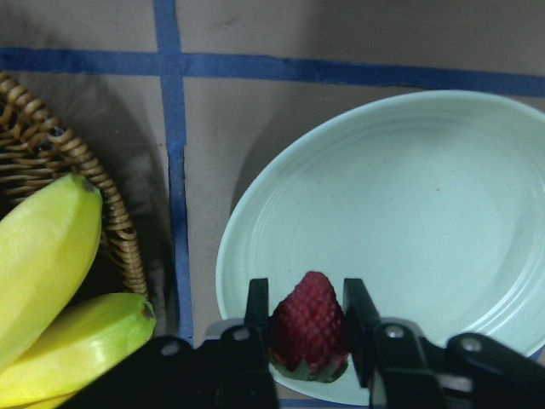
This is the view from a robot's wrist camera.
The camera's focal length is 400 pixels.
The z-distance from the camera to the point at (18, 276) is 5.4 inches.
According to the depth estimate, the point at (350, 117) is 6.2 inches from the camera.
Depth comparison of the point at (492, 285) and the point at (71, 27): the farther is the point at (492, 285).
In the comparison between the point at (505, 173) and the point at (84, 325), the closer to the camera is the point at (84, 325).
